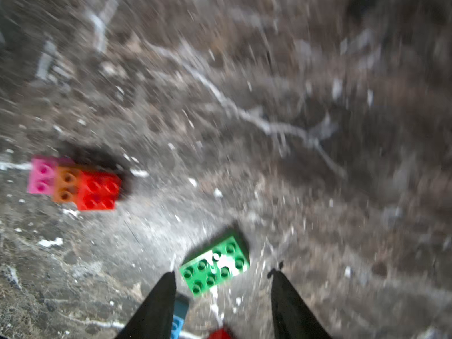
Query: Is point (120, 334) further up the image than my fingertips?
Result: No.
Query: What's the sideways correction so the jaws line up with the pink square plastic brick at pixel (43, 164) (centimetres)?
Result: That's 16.9 cm to the left.
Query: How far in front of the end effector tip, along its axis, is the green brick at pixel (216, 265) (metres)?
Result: Approx. 0.066 m.
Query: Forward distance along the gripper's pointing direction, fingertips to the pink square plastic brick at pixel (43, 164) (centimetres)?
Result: The pink square plastic brick at pixel (43, 164): 10.1 cm.
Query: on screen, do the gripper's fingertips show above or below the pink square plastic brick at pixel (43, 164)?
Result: The gripper's fingertips appear below the pink square plastic brick at pixel (43, 164) in the picture.
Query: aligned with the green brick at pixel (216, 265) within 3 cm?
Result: no
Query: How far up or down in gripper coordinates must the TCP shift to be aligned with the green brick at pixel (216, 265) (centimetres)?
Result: The gripper's vertical error to the green brick at pixel (216, 265), expressed in its own frame, is 7.0 cm down.
